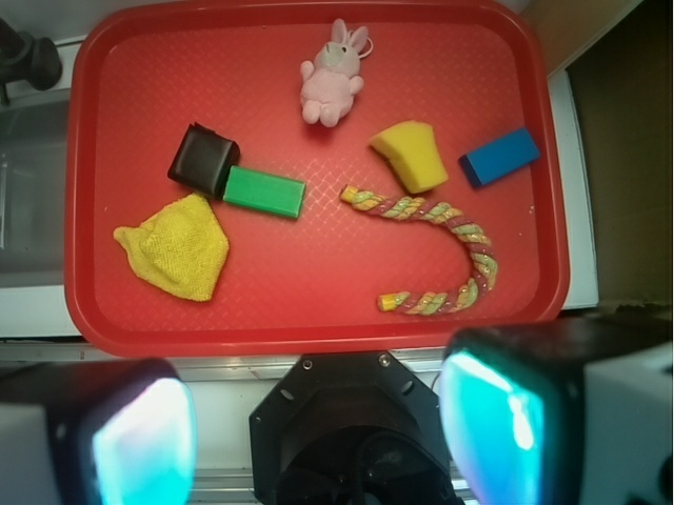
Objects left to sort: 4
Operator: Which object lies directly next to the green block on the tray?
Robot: A black block-like object lies directly next to the green block.
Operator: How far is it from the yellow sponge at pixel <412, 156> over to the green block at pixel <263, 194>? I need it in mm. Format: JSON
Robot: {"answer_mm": 116}
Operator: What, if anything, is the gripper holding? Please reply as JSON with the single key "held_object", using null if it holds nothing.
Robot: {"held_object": null}
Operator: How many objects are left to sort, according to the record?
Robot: 4 objects
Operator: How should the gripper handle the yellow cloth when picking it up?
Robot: It should pinch a raised fold of the fabric and lift it gently.
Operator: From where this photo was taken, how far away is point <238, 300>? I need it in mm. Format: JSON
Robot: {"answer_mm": 275}
